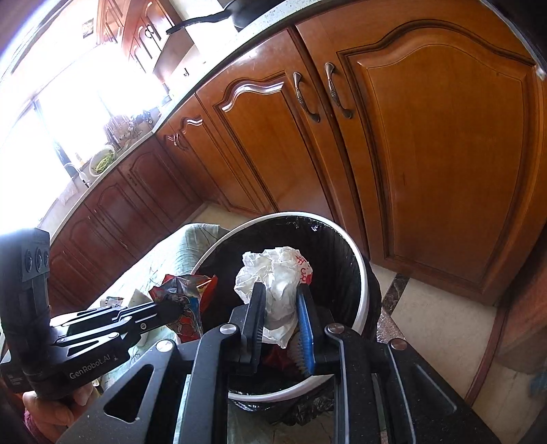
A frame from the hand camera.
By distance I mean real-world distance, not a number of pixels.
The spot at pixel column 430, row 119 lies at a distance from the spot at pixel column 170, row 268 of about 19.2 inches.
Between the spot at pixel column 206, row 109 and the spot at pixel column 405, row 248, the more distant from the lens is the spot at pixel column 206, row 109.
Looking through the camera, the spot at pixel column 168, row 231 is about 57.4 inches away.
